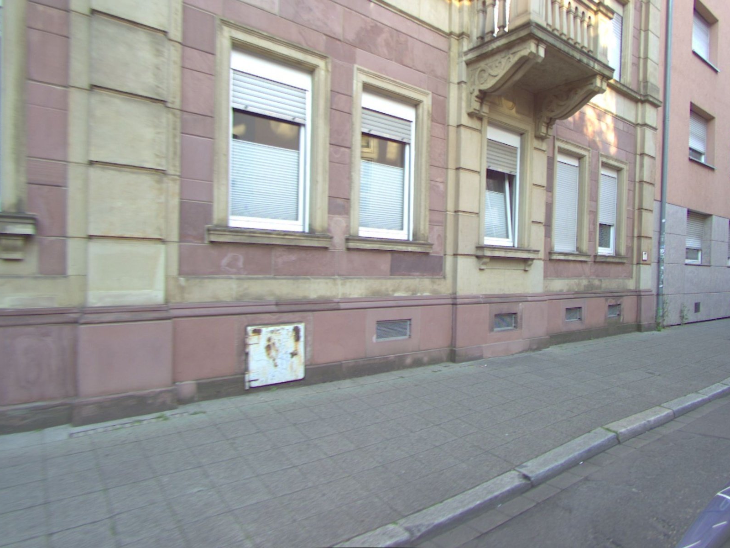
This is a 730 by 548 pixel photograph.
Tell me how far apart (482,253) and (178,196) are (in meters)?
4.33

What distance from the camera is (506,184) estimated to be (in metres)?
7.84

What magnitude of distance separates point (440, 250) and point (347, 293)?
5.74 ft

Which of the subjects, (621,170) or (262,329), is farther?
(621,170)

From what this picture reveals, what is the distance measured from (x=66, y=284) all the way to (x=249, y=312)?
1.62m

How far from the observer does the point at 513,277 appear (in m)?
7.30

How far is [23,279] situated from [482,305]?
5.48 meters

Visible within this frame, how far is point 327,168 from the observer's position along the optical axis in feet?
17.3

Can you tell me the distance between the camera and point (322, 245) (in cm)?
532

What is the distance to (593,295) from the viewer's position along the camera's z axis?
8910mm

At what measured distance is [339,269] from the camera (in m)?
5.48

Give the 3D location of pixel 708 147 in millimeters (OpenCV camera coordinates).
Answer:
(10045, -3550, 13128)

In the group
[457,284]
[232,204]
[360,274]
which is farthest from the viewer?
[457,284]

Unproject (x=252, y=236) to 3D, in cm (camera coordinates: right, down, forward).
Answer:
(-118, -38, 477)

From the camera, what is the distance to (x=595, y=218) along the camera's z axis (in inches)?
358

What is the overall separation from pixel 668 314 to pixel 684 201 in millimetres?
2870

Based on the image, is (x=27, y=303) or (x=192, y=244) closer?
(x=27, y=303)

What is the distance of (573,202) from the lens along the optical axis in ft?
29.3

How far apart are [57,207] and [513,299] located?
610 centimetres

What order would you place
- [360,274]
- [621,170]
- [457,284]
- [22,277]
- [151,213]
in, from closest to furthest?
[22,277] < [151,213] < [360,274] < [457,284] < [621,170]

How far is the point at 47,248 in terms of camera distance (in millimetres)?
3773

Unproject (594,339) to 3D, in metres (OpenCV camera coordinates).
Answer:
(4.36, 1.20, 8.58)
